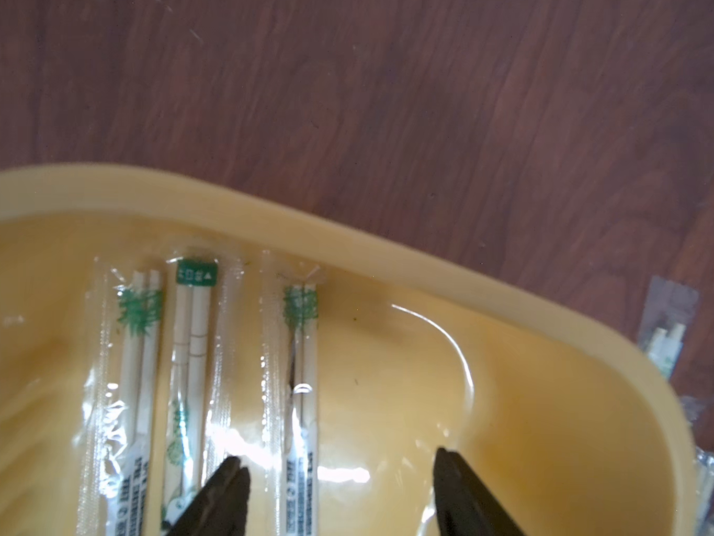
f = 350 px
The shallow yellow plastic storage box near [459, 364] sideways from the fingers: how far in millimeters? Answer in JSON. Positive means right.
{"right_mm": 42}
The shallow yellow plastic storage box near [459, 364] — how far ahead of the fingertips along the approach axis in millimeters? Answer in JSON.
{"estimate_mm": 40}
